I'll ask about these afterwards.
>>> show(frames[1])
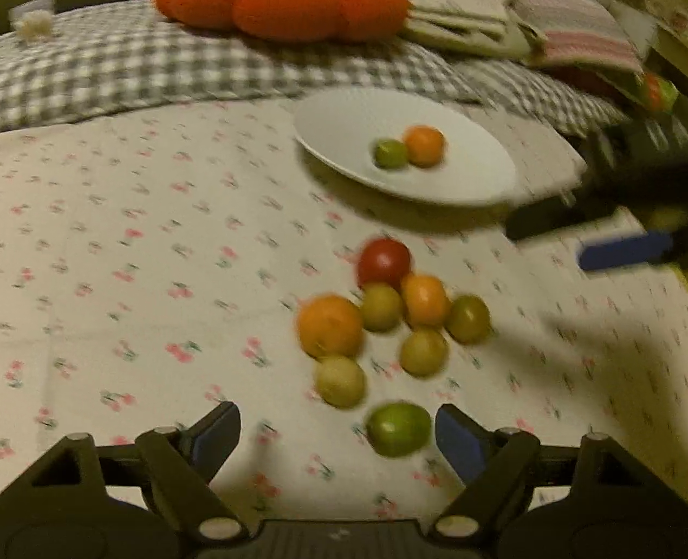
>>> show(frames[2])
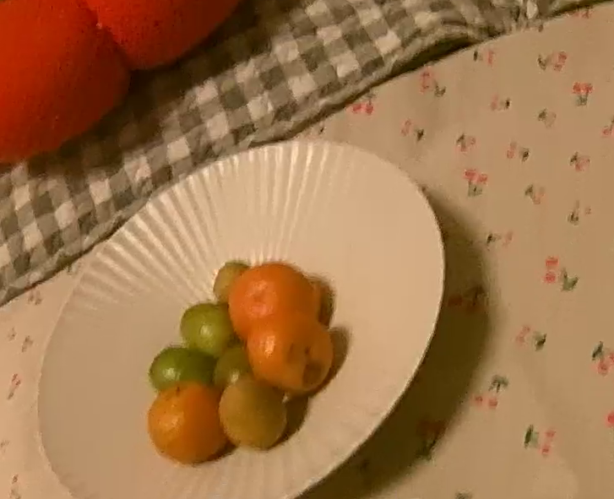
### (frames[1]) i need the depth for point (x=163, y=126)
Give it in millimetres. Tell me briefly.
Looks like 370 millimeters.

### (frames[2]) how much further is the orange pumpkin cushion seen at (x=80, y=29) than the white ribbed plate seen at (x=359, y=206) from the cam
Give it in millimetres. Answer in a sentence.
The orange pumpkin cushion seen at (x=80, y=29) is farther by 74 millimeters.

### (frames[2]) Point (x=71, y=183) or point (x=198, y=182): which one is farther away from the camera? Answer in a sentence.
I'd go with point (x=71, y=183).

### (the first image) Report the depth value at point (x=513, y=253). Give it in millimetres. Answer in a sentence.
It's about 319 millimeters away.

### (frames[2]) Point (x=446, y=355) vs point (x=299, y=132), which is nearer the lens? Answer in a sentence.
The closer one is point (x=446, y=355).

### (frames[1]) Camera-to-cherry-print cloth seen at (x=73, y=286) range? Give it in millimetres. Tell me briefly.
222 millimeters, roughly.

